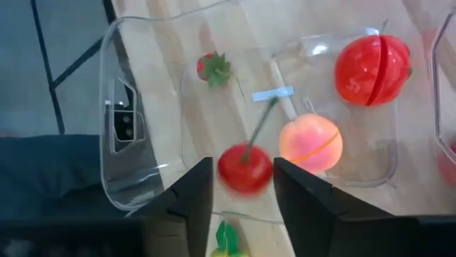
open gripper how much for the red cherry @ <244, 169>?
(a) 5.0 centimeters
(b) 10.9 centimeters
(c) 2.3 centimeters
(c)
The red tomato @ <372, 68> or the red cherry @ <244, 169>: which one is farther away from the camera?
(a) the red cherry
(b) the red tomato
(b)
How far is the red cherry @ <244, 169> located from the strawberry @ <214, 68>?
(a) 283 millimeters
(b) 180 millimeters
(b)
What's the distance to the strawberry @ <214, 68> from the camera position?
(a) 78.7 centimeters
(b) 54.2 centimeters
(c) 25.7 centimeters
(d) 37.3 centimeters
(c)
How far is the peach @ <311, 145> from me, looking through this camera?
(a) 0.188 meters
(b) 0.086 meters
(a)
